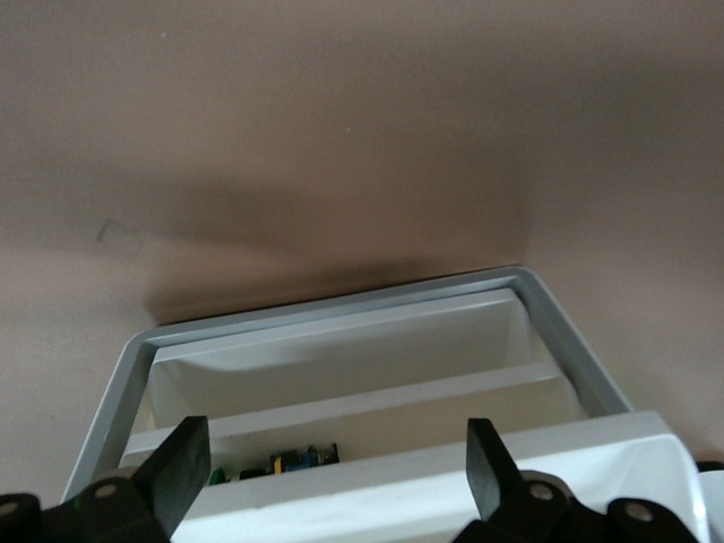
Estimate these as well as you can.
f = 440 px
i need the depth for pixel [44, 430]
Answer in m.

0.373 metres.

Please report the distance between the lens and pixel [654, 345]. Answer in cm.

39.1 centimetres.

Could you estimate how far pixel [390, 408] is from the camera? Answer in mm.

245 millimetres.

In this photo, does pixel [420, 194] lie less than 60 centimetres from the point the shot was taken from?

Yes.

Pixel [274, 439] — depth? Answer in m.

0.253 metres.

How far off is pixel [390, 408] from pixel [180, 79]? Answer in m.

0.203 metres.

